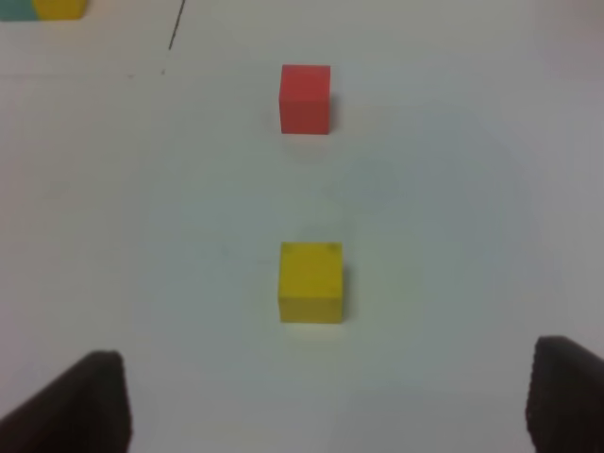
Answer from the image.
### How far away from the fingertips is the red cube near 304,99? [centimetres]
35

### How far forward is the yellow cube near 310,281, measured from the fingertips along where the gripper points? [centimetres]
21

